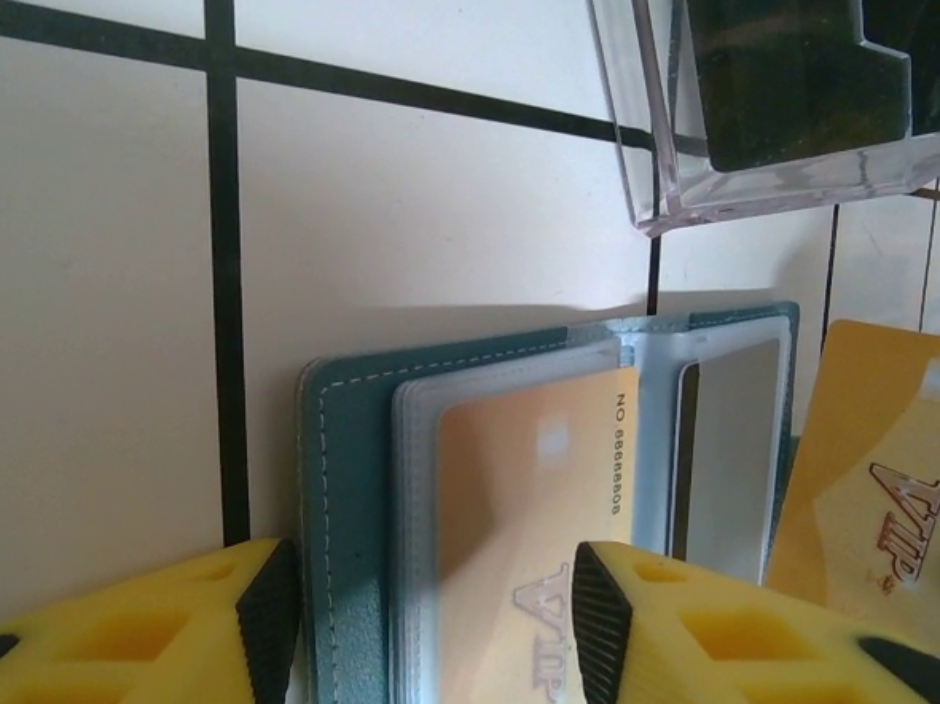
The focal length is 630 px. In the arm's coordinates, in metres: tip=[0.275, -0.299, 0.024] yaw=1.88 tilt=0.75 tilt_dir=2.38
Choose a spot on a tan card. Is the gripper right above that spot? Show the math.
Tan card: pixel (534, 462)
Spot straight below the gripper: (428, 564)
Error right in the image ≈ 0.024 m
Error up in the image ≈ 0.011 m
Image right, in the arm's axes = (cos(yaw), sin(yaw)) = (cos(1.88), sin(1.88)) = (-0.304, 0.953)
Image up, in the arm's axes = (-sin(yaw), cos(yaw)) = (-0.953, -0.304)
Move = error right × image right + error up × image up = 0.024 × (-0.304, 0.953) + 0.011 × (-0.953, -0.304) = (-0.018, 0.020) m
Target = tip + move = (0.275, -0.299) + (-0.018, 0.020) = (0.257, -0.279) m
Distance to move = √((-0.018)² + 0.020²) = 0.027 m
Lined up (within 0.02 m)? 0.027 ≥ 0.02, so no
